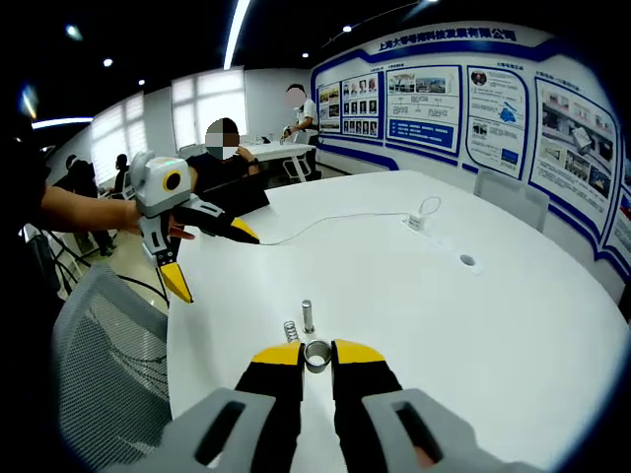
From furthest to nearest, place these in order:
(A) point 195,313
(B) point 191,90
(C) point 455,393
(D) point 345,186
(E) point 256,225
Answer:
(B) point 191,90 > (D) point 345,186 > (E) point 256,225 > (A) point 195,313 > (C) point 455,393

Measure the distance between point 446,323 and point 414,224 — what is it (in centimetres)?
29.2

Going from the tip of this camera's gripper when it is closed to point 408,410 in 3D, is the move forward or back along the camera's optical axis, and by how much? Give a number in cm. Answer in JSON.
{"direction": "back", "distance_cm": 8.1}

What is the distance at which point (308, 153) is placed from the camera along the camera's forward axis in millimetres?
2425

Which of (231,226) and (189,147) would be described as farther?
(189,147)

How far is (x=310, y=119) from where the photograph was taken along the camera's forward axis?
2.270 m

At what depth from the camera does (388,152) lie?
8.636ft

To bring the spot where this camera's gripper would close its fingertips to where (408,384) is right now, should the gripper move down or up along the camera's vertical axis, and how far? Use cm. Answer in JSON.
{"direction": "down", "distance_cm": 10.8}

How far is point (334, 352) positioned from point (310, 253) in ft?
1.095

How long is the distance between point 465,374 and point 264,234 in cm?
50.2

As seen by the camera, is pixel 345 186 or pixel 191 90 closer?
pixel 345 186

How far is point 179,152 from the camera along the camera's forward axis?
108.53 inches

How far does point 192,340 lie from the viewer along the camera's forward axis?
0.804ft

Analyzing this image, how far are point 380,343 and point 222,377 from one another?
8.37 inches

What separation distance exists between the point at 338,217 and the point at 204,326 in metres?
0.428

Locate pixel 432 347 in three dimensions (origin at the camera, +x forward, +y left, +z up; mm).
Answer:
(231, -156, -143)

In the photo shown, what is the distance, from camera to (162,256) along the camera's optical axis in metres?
0.181

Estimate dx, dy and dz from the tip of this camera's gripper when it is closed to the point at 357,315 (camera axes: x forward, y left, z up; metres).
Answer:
(0.166, -0.053, -0.045)

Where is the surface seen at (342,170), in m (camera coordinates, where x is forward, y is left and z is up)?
(3.920, -0.464, 1.447)

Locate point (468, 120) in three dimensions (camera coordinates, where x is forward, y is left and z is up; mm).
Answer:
(1383, -1485, 1225)

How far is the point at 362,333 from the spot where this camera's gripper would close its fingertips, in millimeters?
162

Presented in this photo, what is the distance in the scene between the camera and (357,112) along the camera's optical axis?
2.864 m

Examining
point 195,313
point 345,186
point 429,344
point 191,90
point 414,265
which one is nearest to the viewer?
point 429,344

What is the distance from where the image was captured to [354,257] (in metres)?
0.413

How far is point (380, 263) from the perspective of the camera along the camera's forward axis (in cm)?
39.4

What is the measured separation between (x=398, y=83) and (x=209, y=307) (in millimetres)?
2960

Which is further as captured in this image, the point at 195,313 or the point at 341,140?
the point at 341,140
